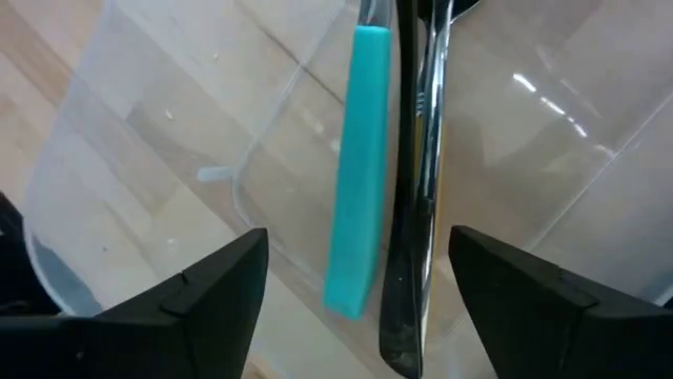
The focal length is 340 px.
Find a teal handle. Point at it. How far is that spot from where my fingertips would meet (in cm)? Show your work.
Where the fingertips would meet: pixel (368, 246), depth: about 10.9 cm
Teal handle: pixel (361, 177), depth: about 11.0 cm
Ahead = object depth - fingertip depth = 11.0 - 10.9 = 0.1 cm
Right of the fingertips: about -0.2 cm
Down from the fingertips: about -2.2 cm
Straight-line distance = sqrt(ahead^2 + right^2 + down^2) = sqrt(0.1^2 + (-0.2)^2 + (-2.2)^2) = 2.2 cm
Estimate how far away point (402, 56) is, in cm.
11.1
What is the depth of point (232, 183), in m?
0.164
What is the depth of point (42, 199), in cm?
20.1
